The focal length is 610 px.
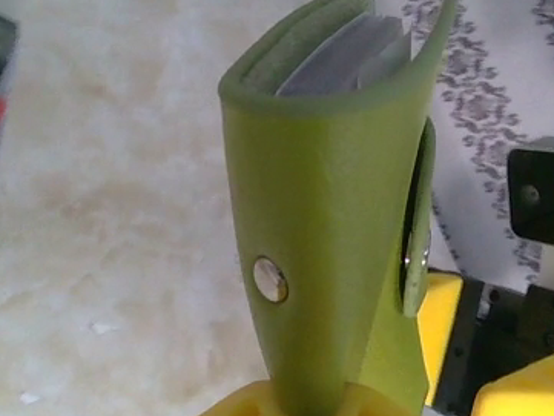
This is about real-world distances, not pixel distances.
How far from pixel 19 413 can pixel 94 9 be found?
26.5 cm

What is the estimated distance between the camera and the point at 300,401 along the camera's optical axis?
8.1 cm

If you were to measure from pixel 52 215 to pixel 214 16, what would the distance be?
253 millimetres

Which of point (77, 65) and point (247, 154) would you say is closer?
point (247, 154)

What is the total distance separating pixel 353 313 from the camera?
0.08 m

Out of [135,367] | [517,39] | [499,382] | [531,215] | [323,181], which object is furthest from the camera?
[517,39]

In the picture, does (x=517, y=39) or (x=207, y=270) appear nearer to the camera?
(x=207, y=270)

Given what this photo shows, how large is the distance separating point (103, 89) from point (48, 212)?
0.330ft

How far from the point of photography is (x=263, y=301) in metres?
0.08

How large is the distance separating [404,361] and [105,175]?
28.5 centimetres

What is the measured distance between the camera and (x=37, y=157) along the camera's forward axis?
339 millimetres

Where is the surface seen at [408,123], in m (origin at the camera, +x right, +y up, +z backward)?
(0.016, 0.010, -0.072)

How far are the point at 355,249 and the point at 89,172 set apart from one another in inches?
12.32

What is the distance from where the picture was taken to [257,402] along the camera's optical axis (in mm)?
85

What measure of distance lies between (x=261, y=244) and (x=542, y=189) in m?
0.20

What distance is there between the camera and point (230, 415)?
81 millimetres

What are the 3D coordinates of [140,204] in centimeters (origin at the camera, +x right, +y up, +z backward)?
(-8.4, 0.2, -37.9)

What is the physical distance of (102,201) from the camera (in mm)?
358

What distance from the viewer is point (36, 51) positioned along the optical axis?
14.40 inches

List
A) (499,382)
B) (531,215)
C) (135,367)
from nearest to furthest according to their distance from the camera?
1. (499,382)
2. (531,215)
3. (135,367)

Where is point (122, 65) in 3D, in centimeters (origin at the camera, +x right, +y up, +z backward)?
(-10.5, 9.7, -41.2)

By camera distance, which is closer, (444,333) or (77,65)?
(444,333)

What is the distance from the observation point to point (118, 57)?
1.357 ft
